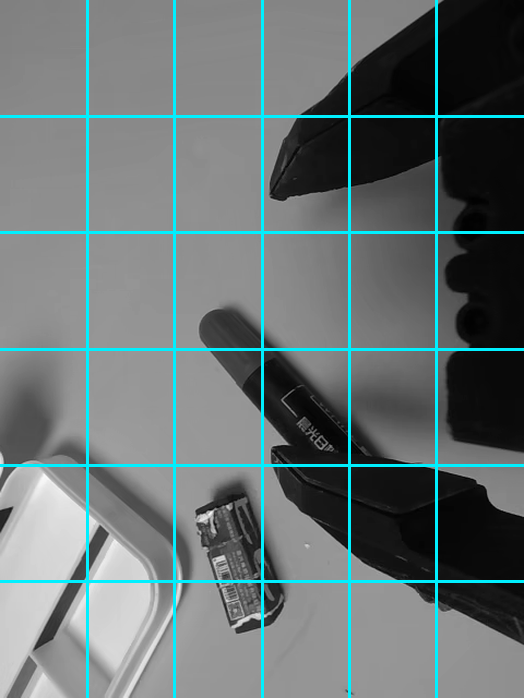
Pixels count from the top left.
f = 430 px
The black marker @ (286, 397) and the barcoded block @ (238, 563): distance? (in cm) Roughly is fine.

6 centimeters

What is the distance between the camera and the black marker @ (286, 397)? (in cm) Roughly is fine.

15 centimeters

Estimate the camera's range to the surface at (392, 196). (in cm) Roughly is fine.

15 centimeters

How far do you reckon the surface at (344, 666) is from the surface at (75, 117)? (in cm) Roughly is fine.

26 centimeters

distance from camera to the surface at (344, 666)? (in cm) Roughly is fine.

14 centimeters

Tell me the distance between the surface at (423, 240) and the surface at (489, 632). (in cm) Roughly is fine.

12 centimeters

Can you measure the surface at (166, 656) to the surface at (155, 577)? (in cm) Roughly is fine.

3 centimeters

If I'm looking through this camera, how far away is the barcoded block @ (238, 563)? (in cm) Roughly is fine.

15 centimeters

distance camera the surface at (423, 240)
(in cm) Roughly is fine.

15 centimeters

